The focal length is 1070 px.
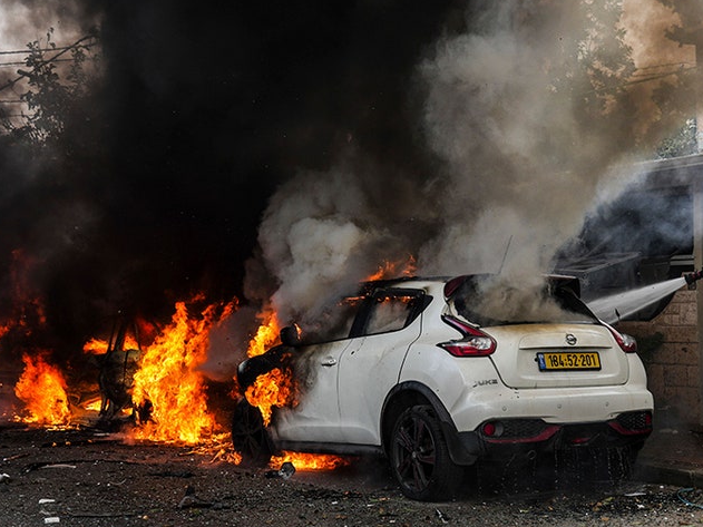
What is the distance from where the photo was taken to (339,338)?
8465 millimetres

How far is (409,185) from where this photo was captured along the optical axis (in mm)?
10102

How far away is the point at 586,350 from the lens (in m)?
7.46

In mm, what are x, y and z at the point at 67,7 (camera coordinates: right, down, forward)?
(-3573, -3225, 13432)

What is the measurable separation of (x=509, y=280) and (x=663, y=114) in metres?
2.70

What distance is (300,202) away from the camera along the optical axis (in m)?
10.2

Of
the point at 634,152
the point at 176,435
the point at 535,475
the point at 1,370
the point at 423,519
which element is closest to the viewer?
the point at 423,519

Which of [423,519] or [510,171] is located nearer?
[423,519]

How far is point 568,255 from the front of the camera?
40.8ft

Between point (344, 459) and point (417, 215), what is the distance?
7.59 feet

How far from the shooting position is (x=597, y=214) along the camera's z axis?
11.8 m

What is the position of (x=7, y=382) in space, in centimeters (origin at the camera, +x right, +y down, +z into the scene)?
(-472, 163, 1478)

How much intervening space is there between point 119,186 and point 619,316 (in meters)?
6.72

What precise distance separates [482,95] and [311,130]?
8.69 feet

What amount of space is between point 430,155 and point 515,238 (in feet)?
4.85

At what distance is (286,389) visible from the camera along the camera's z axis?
8.84m

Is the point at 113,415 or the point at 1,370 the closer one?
the point at 113,415

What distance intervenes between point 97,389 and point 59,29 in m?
4.72

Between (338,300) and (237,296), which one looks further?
(237,296)

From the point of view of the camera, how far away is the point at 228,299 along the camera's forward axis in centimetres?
1208

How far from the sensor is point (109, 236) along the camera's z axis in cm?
1406

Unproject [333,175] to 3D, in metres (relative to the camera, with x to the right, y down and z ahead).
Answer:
(-0.17, -0.86, 10.42)

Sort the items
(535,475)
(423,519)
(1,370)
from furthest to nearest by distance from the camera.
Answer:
(1,370) → (535,475) → (423,519)
